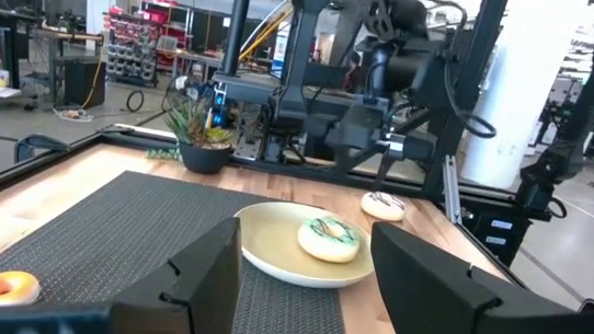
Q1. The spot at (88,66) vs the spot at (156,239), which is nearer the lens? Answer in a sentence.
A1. The closer one is the spot at (156,239).

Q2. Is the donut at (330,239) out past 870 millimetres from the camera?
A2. No

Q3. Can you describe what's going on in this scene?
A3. A gripper reaches over a wooden table partly covered by a dark mat, where donuts, a shallow cream dish and a potted plant are set out. Black robotic equipment stands at the back edge of the table. Behind it is a workshop-like room with shelves, workbenches and a large white column.

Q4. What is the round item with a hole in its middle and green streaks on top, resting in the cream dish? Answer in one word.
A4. Donut

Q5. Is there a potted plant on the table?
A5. Yes, a green plant in a dark pot sits toward the back of the table.

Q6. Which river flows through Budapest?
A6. The Danube

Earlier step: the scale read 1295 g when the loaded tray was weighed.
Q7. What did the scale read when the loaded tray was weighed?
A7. The scale read 1295 g.

